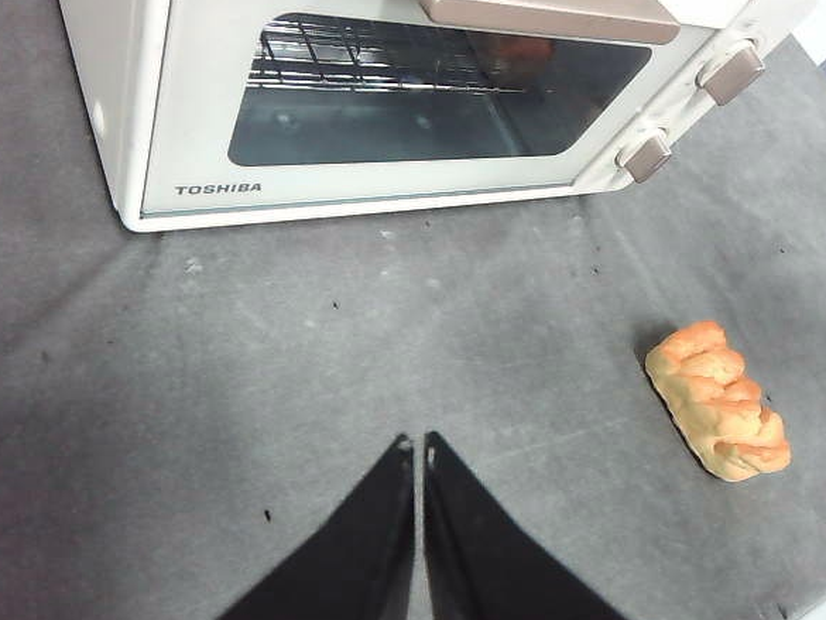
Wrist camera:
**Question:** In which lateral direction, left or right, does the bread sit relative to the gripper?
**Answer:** Right for the bread.

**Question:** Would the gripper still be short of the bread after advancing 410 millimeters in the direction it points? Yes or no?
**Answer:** no

